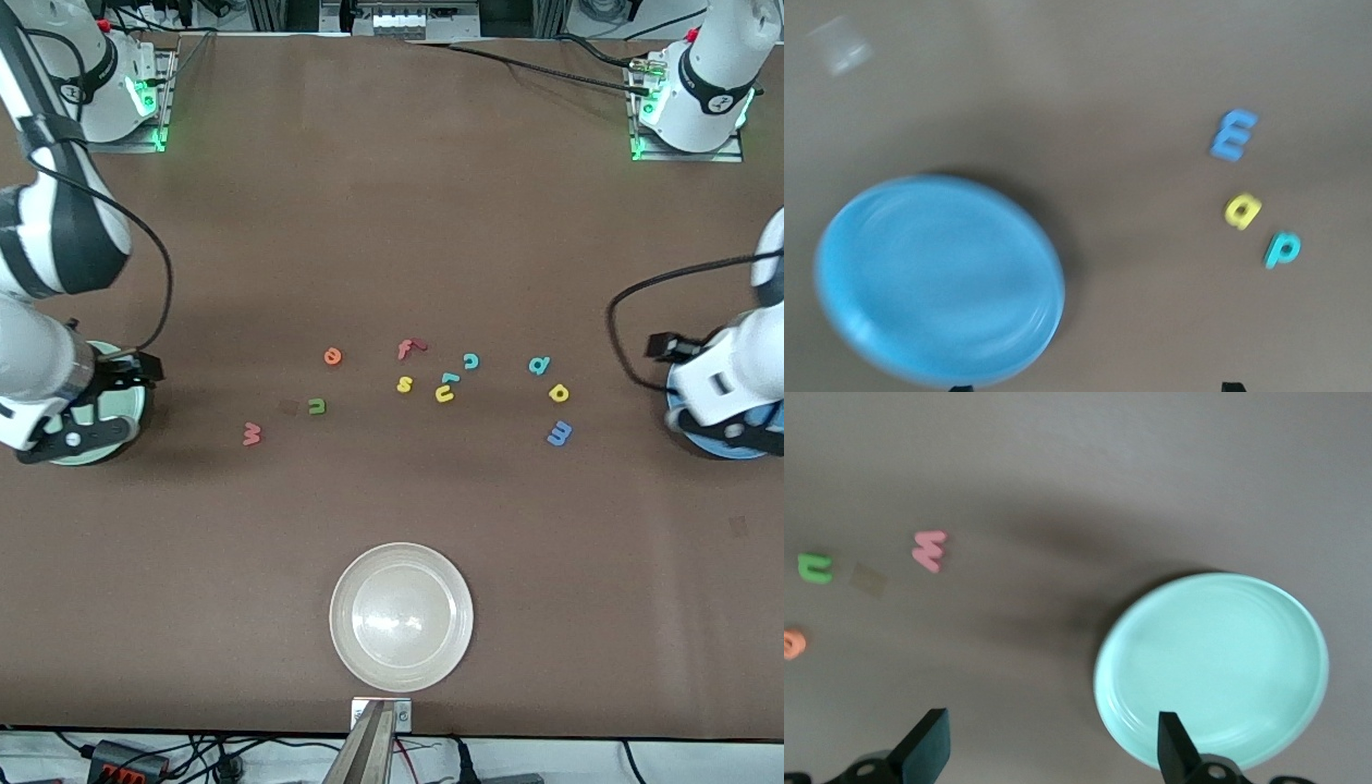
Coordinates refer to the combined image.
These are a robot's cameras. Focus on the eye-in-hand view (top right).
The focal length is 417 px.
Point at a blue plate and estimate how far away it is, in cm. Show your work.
Location: (940, 278)
Edge pixels: (828, 225), (1052, 336)
Apparent size = √((1052 - 828)² + (336 - 225)²) = 250 px
Real size ≈ 19.8 cm
Distance = focal length × real size / apparent size = 417 × 19.8 / 250 = 33.0 cm
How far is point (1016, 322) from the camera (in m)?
0.38
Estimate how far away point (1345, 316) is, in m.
0.40
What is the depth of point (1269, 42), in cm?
30.2
